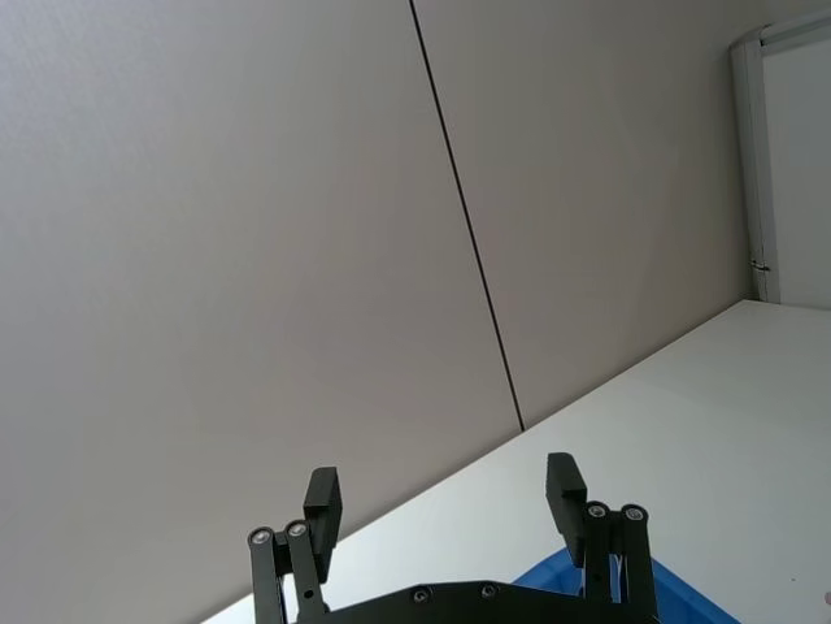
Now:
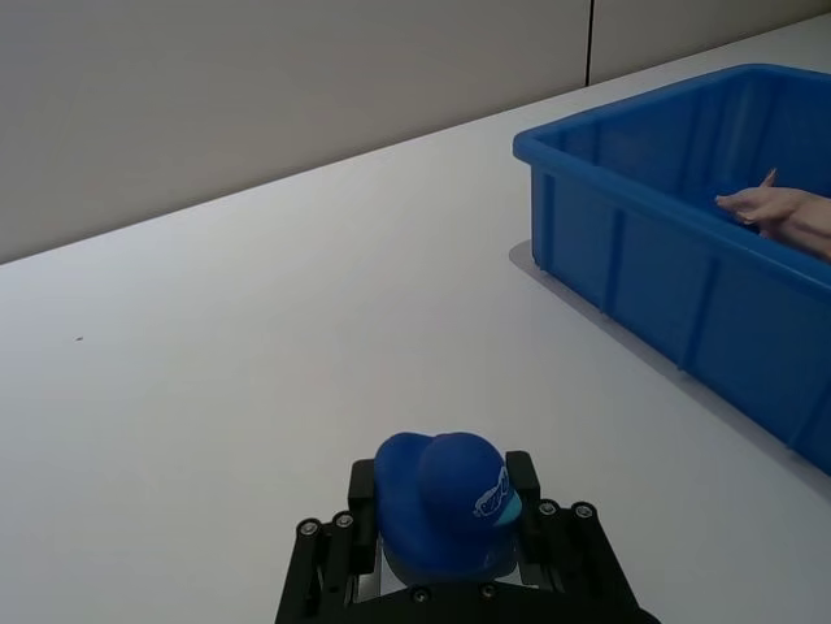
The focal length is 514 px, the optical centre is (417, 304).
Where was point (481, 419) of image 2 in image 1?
out of view
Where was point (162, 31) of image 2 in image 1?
[123, 523]
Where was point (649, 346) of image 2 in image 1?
out of view
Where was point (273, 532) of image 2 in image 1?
out of view
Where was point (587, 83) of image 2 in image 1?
[523, 428]
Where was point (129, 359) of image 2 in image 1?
out of view
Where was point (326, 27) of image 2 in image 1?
[266, 471]
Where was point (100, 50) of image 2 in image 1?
[69, 556]
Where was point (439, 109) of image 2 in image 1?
[382, 496]
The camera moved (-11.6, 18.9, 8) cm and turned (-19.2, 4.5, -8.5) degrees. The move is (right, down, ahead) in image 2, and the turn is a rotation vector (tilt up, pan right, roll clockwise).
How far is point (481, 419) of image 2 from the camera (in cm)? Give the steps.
Same point in image 1: out of view, so can't triangulate
Depth ≈ 22.0 cm
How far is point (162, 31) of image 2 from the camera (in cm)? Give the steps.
Same point in image 1: (123, 523)
Lens distortion: small
With the camera's turn undone = (123, 523) rotated by (19.2, -4.5, 8.5) degrees = (73, 299)
Disparity in y = 299 - 31 = 268 px
Pixels from centre = 299 - 304 = -5 px
Depth = (focal length × move down - pixels from centre × move ahead) / disparity = (514 × 18.9 - (-5) × 8) / 268 = (9714.6 - (-40)) / 268 = 9754.6 / 268 = 36.4 cm
